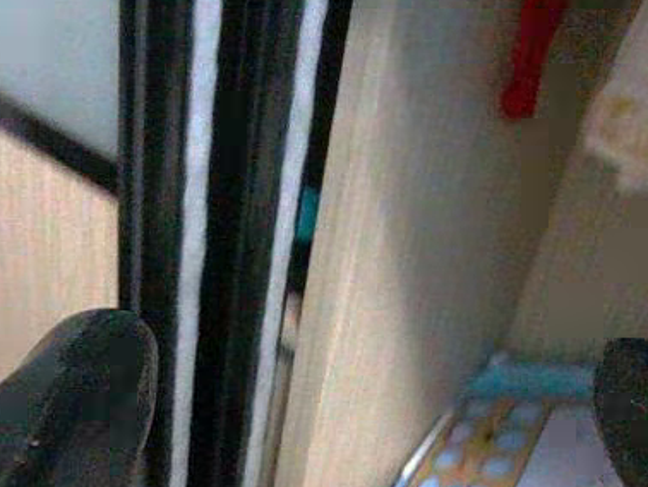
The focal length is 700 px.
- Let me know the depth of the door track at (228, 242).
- 32.8 centimetres
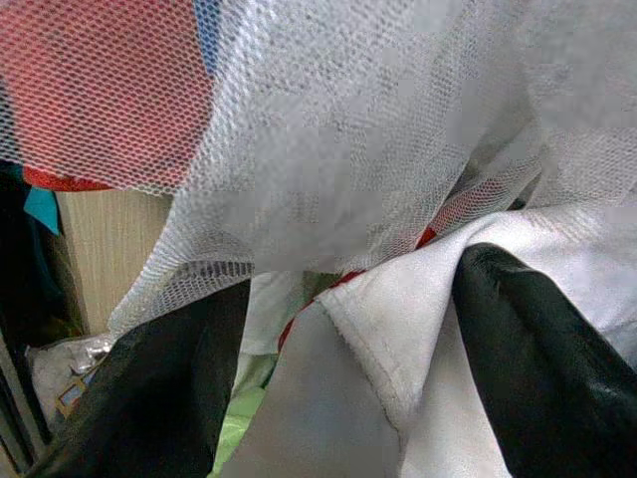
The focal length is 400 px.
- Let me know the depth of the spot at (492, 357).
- 7.9 centimetres
